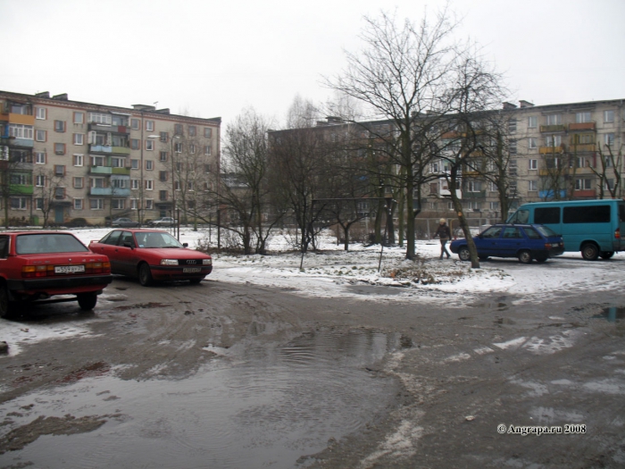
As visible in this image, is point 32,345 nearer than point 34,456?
No

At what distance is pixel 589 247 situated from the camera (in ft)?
76.2

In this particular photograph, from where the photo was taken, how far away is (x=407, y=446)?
4238 millimetres

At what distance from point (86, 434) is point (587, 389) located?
485 cm

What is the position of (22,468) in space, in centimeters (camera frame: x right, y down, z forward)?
(-205, 165, 390)

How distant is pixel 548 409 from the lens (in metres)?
5.09

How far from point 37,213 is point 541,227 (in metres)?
62.1

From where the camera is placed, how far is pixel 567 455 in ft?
13.5

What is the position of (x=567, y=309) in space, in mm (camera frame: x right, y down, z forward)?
(5118, 1506, 11078)

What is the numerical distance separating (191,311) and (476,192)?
62.6 meters

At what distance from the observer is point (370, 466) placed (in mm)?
3881

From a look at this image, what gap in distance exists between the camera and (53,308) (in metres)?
11.0

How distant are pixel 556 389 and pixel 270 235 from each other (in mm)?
23800

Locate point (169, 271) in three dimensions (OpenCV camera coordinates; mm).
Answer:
(-3699, 945, 14242)

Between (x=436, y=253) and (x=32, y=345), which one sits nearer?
(x=32, y=345)

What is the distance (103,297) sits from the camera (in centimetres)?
1255

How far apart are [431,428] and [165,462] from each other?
2152 mm

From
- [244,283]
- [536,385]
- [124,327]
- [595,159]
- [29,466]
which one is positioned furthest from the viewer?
[595,159]

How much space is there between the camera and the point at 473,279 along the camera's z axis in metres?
15.8

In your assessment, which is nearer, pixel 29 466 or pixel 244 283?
pixel 29 466

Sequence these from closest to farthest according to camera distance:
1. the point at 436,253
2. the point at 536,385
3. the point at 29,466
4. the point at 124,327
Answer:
the point at 29,466, the point at 536,385, the point at 124,327, the point at 436,253

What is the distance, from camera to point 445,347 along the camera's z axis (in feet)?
25.4

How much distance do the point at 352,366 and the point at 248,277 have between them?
1067 cm
